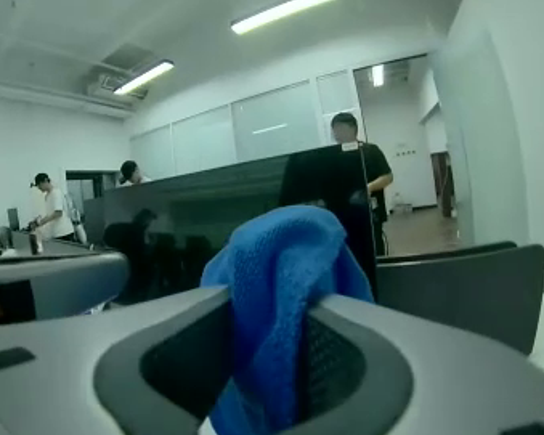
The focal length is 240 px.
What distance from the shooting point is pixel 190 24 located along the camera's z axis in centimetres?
258.4

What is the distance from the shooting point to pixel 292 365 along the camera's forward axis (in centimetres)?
9.1

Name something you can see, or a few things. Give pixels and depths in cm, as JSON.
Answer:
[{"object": "blue cloth", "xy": [273, 318], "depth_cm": 9.7}]

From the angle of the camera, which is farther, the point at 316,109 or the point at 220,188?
the point at 316,109

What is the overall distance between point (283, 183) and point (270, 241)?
0.275 meters

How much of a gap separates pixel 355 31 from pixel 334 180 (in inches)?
116.91

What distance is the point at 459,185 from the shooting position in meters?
2.319

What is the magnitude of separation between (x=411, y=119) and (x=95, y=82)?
4910mm

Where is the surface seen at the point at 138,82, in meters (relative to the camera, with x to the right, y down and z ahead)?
(-1.871, -1.809, 2.748)

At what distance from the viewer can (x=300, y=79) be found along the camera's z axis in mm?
2640

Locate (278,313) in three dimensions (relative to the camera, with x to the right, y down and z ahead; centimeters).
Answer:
(0.3, 3.8, 9.5)

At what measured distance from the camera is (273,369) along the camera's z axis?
9.5 centimetres

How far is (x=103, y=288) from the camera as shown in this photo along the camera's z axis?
126 mm

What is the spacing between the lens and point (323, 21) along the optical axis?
7.662 feet

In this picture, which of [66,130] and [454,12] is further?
[66,130]

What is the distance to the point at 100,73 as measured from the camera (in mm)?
3104

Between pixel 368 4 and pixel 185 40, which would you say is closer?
pixel 368 4

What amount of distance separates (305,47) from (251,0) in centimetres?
97.7
